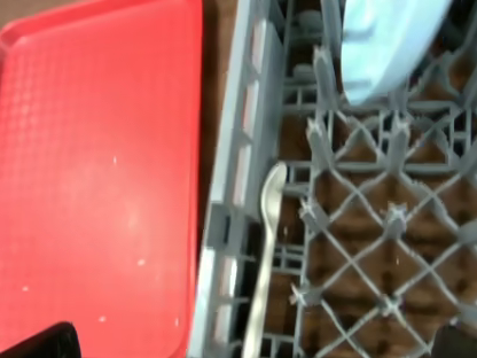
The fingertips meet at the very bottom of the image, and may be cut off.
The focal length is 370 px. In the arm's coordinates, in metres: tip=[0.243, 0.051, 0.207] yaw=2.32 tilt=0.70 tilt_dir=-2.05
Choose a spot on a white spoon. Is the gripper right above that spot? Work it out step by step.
White spoon: pixel (271, 202)
Where the gripper would land: (326, 308)
Offset right in the image ≈ -0.039 m
Offset up in the image ≈ 0.081 m
Image right, in the arm's axes = (cos(yaw), sin(yaw)) = (cos(2.32), sin(2.32)) = (-0.681, 0.732)
Image up, in the arm's axes = (-sin(yaw), cos(yaw)) = (-0.732, -0.681)
Move = offset right × image right + offset up × image up = -0.039 × (-0.681, 0.732) + 0.081 × (-0.732, -0.681) = (-0.033, -0.084) m
Goal = tip + move = (0.243, 0.051) + (-0.033, -0.084) = (0.210, -0.033) m
Length of the move = √((-0.033)² + (-0.084)²) = 0.090 m
Lined up (within 0.02 m)? 0.090 ≥ 0.02, so no
